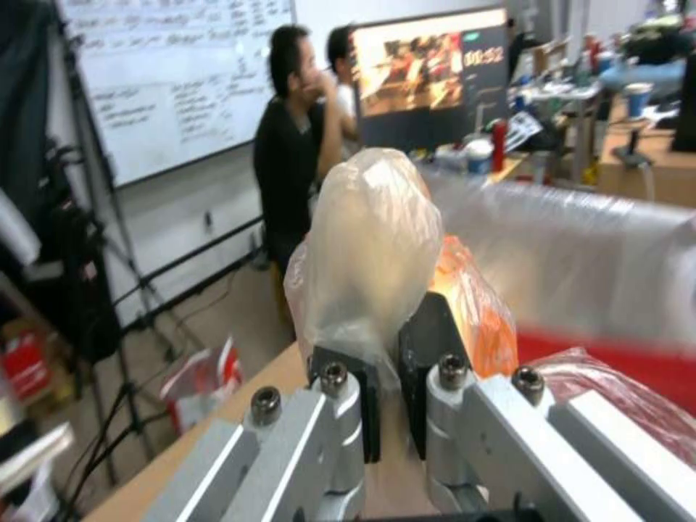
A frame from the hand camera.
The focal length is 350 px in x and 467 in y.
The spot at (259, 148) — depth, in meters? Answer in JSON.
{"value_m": 1.69}
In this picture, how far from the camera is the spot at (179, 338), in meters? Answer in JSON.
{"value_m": 2.26}
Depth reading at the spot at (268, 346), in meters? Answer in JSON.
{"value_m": 2.10}
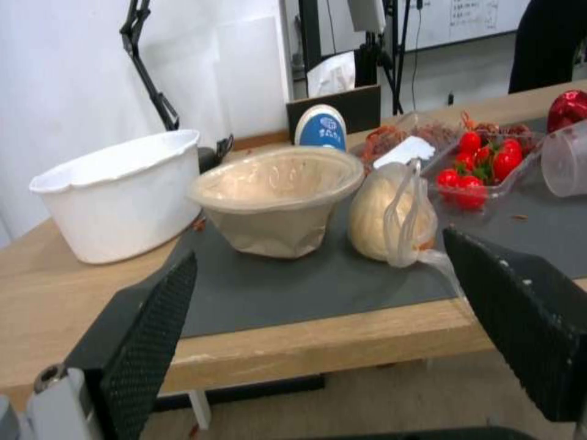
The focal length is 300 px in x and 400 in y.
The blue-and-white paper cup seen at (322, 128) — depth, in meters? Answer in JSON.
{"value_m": 0.45}
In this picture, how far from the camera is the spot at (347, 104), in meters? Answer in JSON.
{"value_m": 0.70}
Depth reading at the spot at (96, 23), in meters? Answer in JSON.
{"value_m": 0.74}
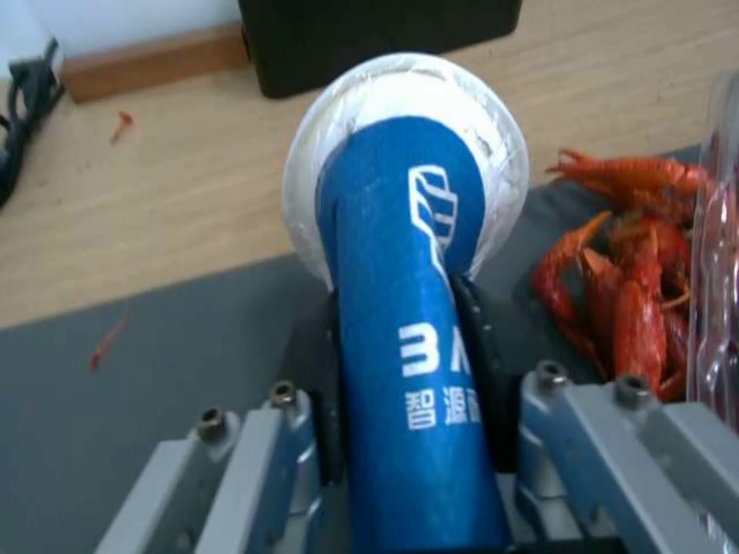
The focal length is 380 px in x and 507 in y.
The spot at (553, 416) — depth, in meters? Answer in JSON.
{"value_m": 0.08}
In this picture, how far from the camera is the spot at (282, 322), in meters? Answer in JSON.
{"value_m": 0.18}
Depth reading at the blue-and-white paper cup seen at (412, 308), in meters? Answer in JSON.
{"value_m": 0.10}
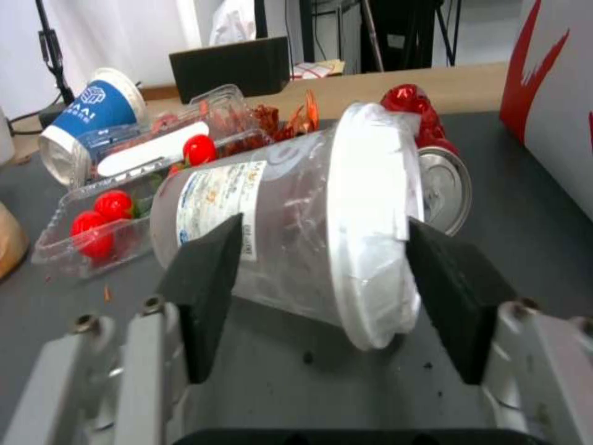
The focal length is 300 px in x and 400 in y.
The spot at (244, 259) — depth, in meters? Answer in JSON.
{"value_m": 0.15}
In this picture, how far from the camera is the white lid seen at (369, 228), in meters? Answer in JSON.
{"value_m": 0.11}
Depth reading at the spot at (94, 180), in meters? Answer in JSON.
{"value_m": 0.34}
